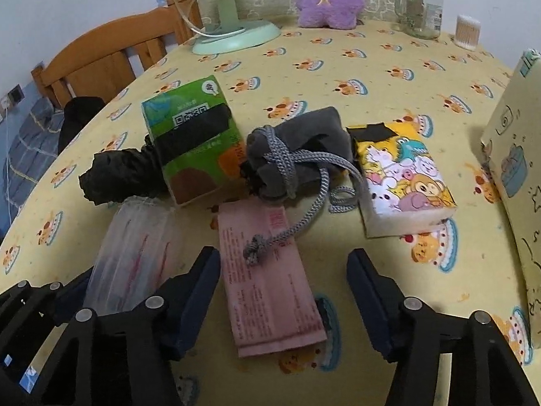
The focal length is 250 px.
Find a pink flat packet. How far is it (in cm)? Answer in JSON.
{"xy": [273, 293], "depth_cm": 10.9}
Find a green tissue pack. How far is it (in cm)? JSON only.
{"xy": [193, 149], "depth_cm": 14.3}
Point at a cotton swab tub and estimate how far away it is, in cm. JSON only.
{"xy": [468, 30], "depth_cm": 33.5}
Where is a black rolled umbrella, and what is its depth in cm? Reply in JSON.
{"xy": [120, 173], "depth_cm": 14.4}
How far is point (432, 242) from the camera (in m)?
0.124
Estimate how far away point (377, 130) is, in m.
0.152
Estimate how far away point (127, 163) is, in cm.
15.0
